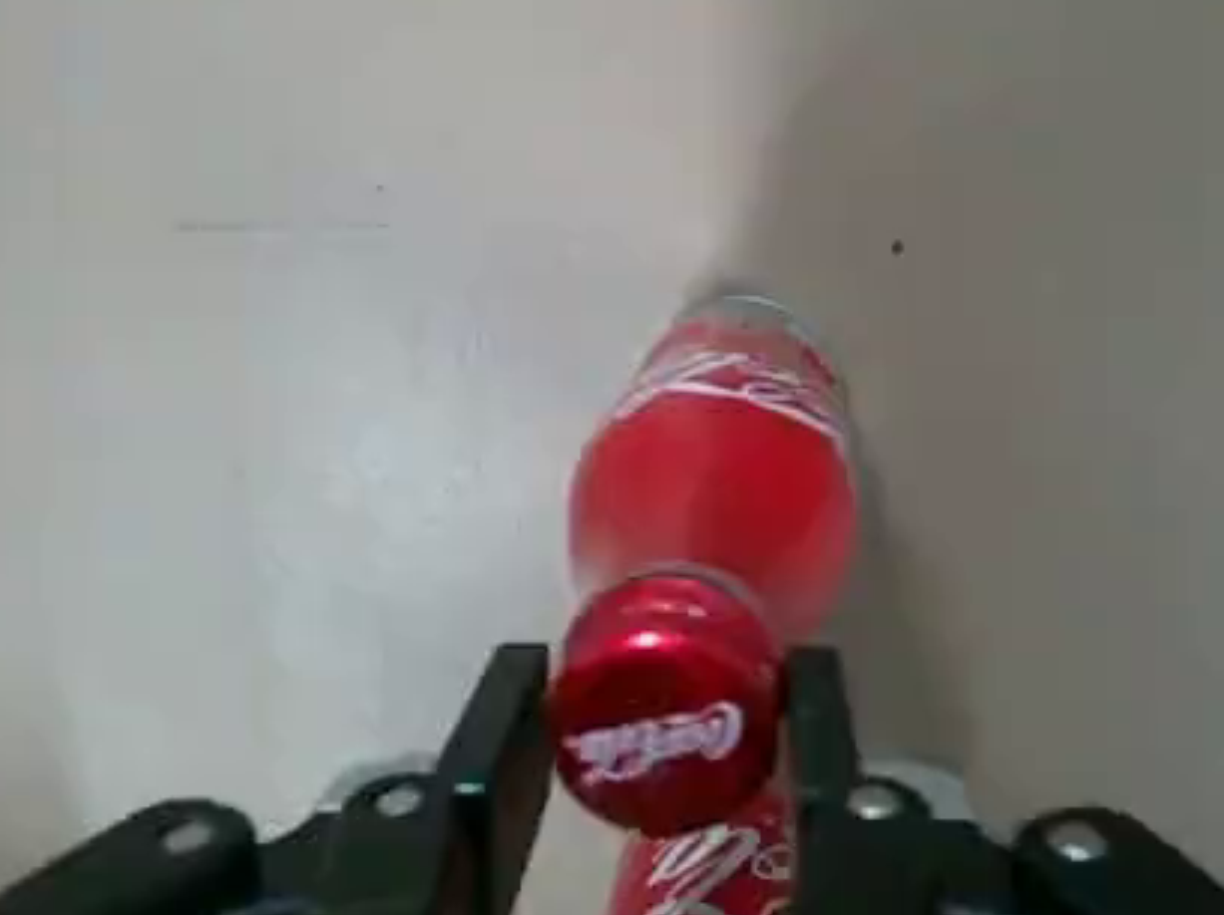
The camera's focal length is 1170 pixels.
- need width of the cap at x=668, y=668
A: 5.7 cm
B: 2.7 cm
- B: 2.7 cm
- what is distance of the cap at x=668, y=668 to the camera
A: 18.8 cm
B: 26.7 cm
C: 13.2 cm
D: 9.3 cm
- C: 13.2 cm
